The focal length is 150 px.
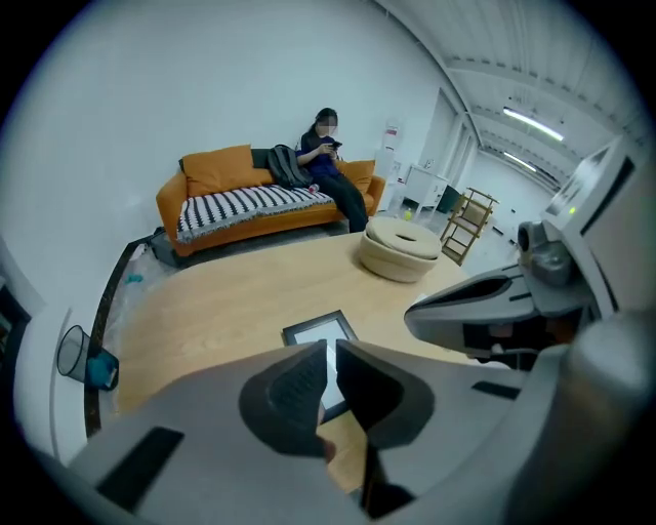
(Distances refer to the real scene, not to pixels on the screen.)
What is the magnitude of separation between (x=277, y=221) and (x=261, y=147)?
795mm

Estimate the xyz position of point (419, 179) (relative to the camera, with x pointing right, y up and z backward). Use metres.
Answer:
(1.604, 1.470, -2.300)

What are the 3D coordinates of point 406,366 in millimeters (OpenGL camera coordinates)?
(37, -49, -61)

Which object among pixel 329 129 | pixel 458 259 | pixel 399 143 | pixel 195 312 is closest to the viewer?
pixel 195 312

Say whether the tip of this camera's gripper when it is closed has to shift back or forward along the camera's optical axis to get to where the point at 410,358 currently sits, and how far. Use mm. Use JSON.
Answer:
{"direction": "back", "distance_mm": 42}

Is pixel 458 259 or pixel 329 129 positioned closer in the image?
pixel 329 129

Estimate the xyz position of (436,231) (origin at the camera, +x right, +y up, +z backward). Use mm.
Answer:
(1738, 520, -2181)

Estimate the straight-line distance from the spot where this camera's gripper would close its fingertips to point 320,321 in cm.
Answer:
16.6

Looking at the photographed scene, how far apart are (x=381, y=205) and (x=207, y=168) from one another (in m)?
2.092

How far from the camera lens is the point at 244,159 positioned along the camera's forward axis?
0.965 m

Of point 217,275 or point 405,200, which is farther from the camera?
point 405,200

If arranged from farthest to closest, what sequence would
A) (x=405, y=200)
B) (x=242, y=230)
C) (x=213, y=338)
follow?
(x=405, y=200), (x=242, y=230), (x=213, y=338)

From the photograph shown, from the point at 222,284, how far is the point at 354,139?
1960 millimetres

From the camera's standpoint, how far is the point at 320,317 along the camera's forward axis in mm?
272

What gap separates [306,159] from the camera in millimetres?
1210

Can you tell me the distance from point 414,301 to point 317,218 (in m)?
0.950

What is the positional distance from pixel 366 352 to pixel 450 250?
199.6 centimetres

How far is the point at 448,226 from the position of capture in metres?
1.070

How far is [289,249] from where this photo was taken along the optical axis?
0.419 meters

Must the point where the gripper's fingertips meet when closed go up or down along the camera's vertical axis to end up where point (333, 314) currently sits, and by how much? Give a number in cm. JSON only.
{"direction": "down", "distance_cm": 4.1}

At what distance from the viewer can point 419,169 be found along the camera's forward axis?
7.294ft

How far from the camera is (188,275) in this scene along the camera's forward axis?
289mm

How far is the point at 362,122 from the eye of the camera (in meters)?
1.385

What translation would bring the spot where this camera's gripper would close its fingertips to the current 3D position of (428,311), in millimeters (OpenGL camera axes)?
(73, 15, 1)

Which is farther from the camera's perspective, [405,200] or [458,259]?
[405,200]

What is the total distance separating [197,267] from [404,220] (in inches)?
23.53

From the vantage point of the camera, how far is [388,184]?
191.2 cm
